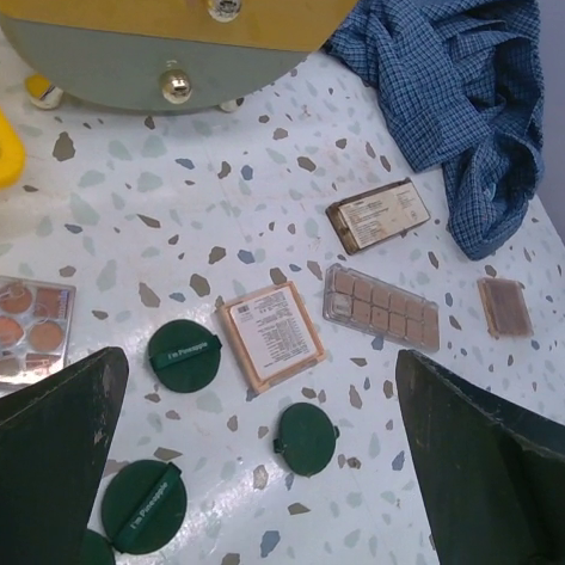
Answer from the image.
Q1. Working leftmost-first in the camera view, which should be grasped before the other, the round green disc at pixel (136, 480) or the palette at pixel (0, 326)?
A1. The palette

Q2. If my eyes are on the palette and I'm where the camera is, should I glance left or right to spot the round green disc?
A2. Right

